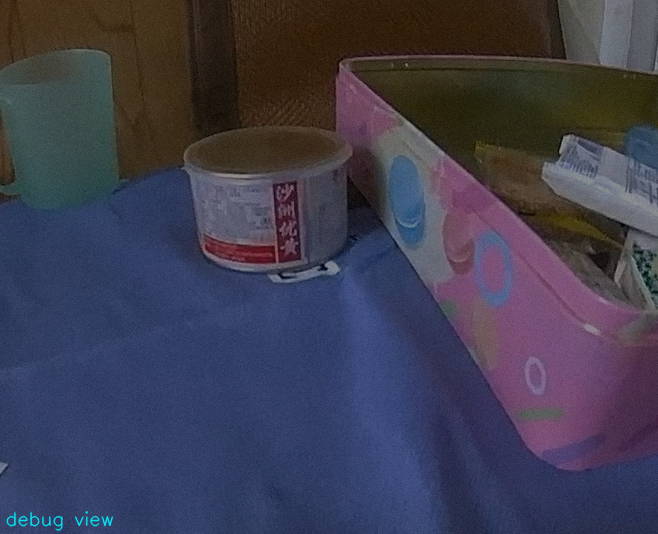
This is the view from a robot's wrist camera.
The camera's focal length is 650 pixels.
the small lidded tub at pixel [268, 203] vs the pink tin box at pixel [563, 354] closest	The pink tin box.
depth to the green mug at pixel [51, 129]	15.4 in.
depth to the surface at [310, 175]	12.0 in.
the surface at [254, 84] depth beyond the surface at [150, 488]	11.9 in.
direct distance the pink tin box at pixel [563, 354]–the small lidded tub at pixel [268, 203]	6.3 in.
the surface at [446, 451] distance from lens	8.5 in.
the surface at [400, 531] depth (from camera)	7.4 in.
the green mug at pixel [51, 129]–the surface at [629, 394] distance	14.4 in.
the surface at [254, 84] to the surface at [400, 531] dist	15.7 in.
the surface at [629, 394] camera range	7.6 in.
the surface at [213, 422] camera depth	9.0 in.
